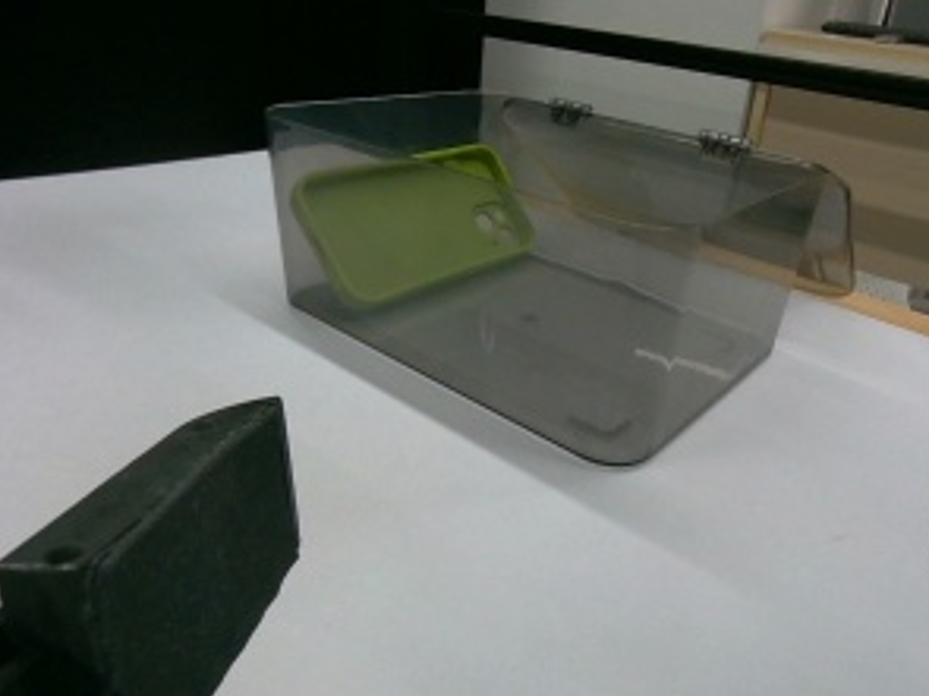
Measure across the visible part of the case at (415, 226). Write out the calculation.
Actual size ≈ 5.3 cm
Endpoints: (393, 160), (435, 285)
Size in pixels = √((435 − 393)² + (285 − 160)²) = 132 px
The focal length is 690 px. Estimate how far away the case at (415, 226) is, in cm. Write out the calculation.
Distance = focal length × actual size / size in pixels = 690 × 5.3 / 132 = 27.7 cm
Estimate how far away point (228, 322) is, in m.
0.345
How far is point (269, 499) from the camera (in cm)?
8.2
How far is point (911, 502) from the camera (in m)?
0.271
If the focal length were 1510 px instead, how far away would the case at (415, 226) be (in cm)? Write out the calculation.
Distance = focal length × actual size / size in pixels = 1510 × 5.3 / 132 = 60.6 cm
